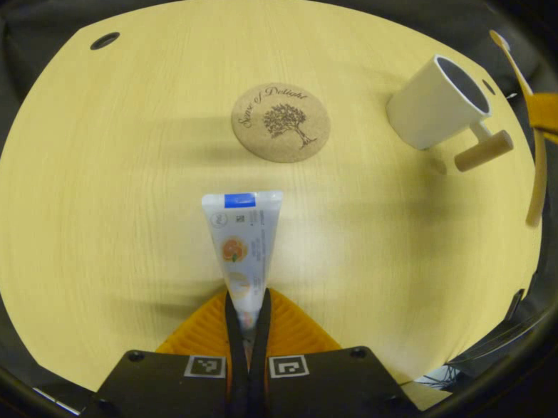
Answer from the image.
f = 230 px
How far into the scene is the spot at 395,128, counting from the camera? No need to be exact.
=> The camera is 0.20 m from the spot at 395,128.
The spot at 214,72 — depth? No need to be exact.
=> Depth: 0.18 m.
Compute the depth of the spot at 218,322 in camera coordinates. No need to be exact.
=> The depth is 0.10 m.
